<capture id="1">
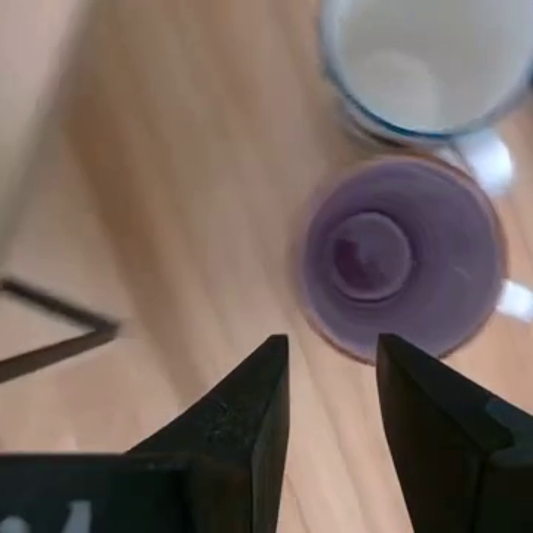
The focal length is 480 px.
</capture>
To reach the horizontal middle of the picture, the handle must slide left.
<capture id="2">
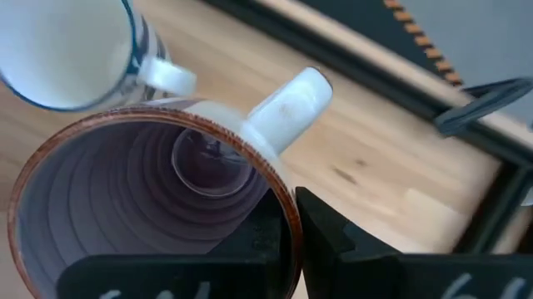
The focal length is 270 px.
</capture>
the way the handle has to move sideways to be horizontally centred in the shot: right.
